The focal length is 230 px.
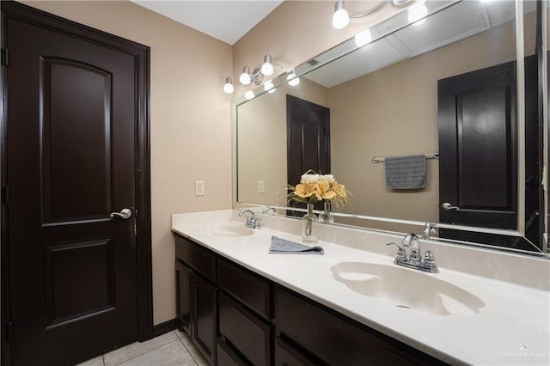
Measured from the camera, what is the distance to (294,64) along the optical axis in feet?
5.19

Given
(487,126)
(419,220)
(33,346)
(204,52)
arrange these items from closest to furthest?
(487,126), (419,220), (33,346), (204,52)

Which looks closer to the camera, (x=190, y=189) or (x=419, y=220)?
(x=419, y=220)

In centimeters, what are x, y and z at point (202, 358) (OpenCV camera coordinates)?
(-47, 115, 152)

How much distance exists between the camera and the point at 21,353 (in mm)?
1321

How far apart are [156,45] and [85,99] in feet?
2.12

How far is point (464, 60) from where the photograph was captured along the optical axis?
909mm

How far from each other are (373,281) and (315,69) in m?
1.21

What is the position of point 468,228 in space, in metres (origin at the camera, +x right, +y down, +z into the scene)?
(0.74, 0.17, 0.90)

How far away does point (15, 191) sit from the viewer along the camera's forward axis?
4.26 feet

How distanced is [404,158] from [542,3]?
636 millimetres

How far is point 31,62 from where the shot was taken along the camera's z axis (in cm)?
134

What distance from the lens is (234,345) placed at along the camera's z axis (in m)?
1.14

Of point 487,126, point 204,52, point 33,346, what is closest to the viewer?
point 487,126

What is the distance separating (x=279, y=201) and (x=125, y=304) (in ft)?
4.24

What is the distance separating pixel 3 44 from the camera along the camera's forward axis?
1.27m

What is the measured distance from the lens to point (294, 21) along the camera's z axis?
1.56m

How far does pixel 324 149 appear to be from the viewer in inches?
55.3

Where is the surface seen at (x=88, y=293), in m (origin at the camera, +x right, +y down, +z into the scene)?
(-1.21, 0.71, 1.51)

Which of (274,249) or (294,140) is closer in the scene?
(274,249)

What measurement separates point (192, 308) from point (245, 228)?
0.62 metres

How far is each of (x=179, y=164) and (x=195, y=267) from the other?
807mm

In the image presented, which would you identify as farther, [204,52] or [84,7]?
[204,52]
